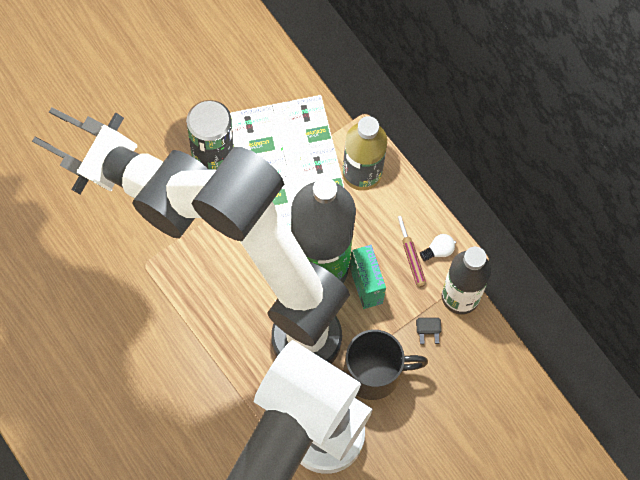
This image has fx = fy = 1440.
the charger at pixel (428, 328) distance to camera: 2.12 m
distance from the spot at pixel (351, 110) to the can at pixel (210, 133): 0.99 m
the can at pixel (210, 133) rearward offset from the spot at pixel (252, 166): 0.39 m
